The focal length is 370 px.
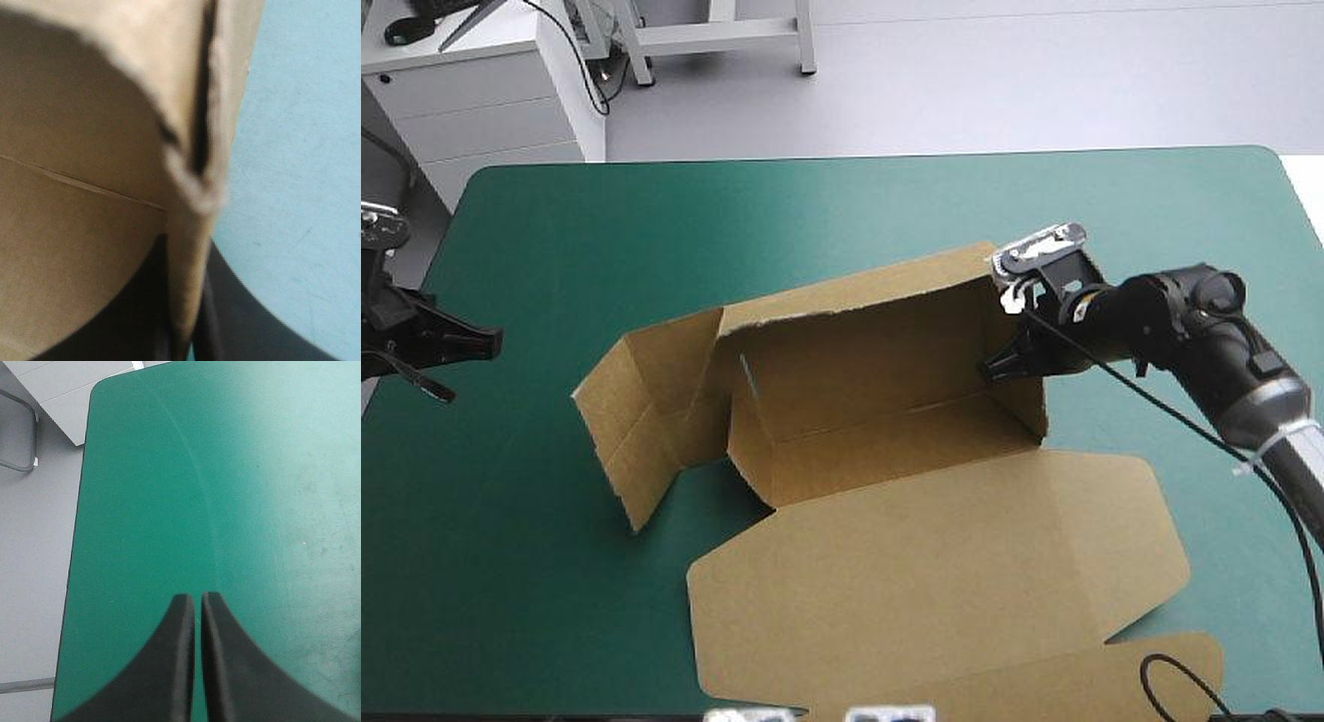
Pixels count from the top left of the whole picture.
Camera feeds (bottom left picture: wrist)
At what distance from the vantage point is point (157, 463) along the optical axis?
0.504 meters

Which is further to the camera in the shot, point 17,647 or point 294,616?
point 17,647

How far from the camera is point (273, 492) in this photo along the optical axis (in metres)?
0.441

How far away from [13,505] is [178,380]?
1.314m

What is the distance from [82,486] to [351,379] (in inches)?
15.14

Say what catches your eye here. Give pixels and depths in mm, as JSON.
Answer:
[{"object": "grey floor", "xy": [9, 586], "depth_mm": 1495}]

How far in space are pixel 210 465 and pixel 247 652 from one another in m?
0.416

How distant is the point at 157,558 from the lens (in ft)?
1.476

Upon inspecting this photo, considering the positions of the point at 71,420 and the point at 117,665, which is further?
the point at 71,420

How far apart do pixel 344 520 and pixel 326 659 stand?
148 mm

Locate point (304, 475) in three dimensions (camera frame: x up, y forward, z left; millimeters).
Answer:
(79, 437, -148)

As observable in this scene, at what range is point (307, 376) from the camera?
1.604 feet

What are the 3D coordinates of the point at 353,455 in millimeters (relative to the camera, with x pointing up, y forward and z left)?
(101, 429, -204)

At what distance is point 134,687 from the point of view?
0.231 ft

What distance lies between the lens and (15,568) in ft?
4.986

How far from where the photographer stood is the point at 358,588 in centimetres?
37.9

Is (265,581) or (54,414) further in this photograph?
(54,414)

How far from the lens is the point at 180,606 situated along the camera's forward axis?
0.349ft
